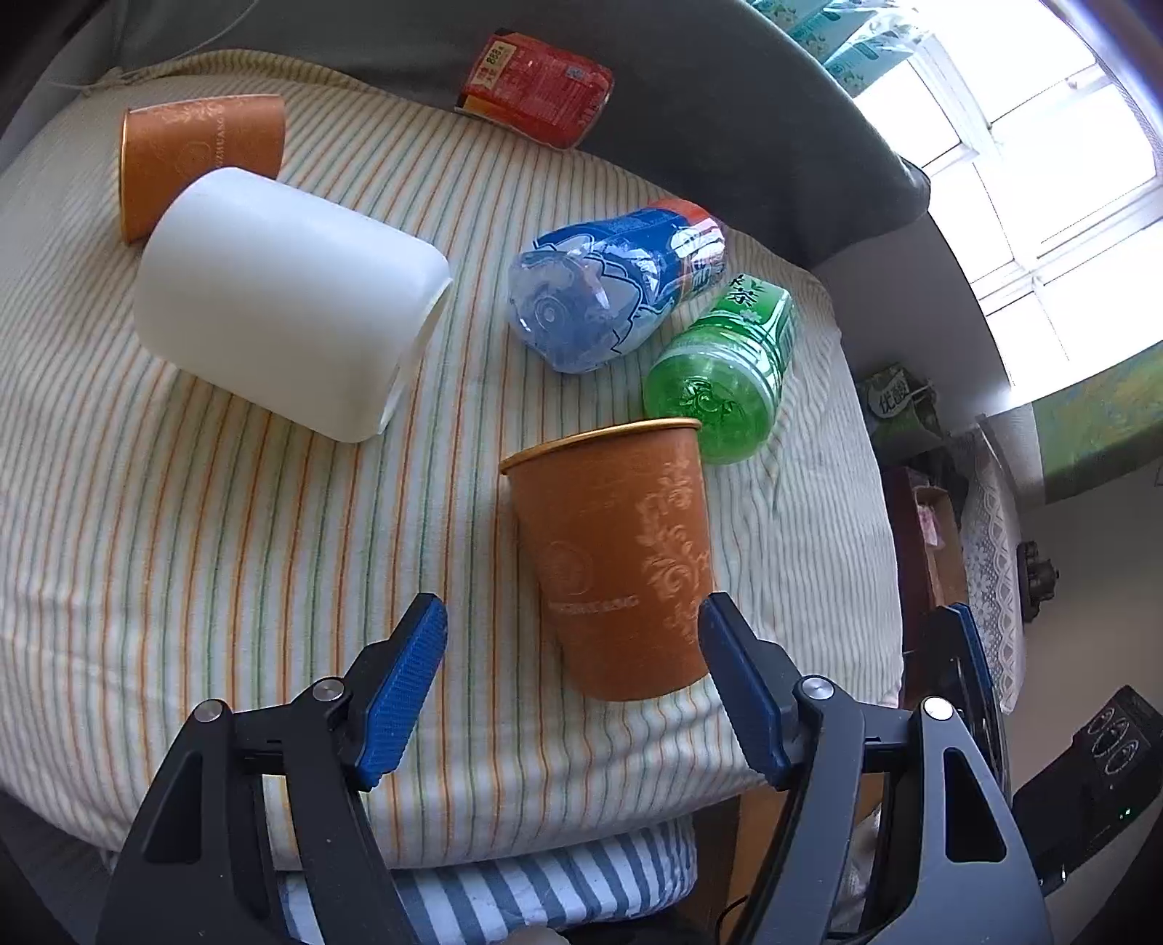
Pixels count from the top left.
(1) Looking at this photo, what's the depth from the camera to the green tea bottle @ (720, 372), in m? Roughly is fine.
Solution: 0.18 meters
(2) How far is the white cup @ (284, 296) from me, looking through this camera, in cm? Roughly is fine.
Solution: 9 centimeters
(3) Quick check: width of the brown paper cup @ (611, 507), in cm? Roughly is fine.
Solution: 6 centimeters
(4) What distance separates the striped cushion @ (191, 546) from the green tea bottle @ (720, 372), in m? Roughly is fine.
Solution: 0.22 meters
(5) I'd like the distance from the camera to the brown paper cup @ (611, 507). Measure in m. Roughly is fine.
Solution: 0.13 meters
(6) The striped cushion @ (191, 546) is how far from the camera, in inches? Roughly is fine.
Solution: 4 inches
